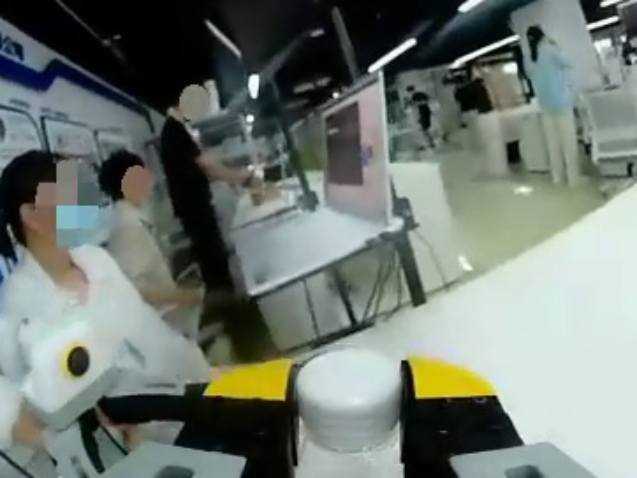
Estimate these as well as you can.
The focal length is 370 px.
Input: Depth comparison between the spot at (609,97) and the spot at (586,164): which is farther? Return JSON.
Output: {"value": "spot at (586,164)"}
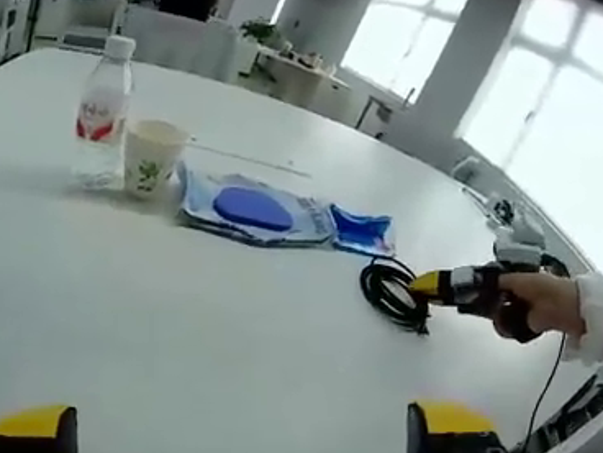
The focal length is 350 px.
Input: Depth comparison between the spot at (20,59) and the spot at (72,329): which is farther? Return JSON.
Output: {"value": "spot at (20,59)"}
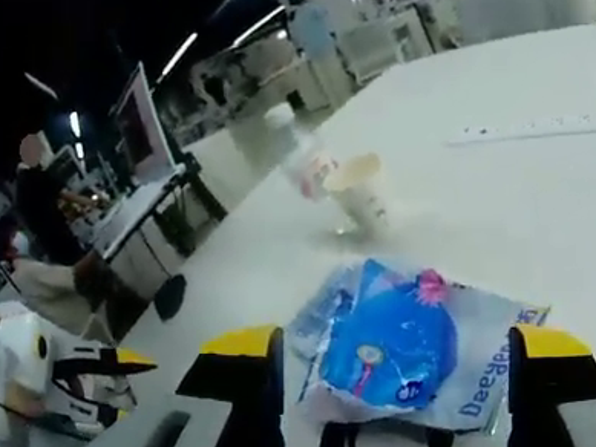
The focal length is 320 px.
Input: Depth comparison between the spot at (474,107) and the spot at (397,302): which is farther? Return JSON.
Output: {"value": "spot at (474,107)"}
